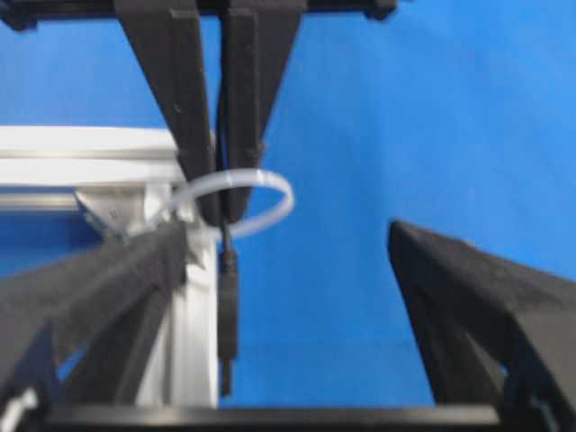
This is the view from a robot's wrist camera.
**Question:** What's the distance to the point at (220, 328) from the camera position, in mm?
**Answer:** 180 millimeters

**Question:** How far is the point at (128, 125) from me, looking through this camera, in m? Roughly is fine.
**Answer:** 0.30 meters

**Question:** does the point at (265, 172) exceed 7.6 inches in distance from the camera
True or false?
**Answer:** true

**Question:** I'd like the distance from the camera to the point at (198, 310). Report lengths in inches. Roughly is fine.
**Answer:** 8 inches

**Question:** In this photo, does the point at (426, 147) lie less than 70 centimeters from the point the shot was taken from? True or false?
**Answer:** true

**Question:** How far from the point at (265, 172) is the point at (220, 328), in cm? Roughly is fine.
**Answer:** 13 centimeters

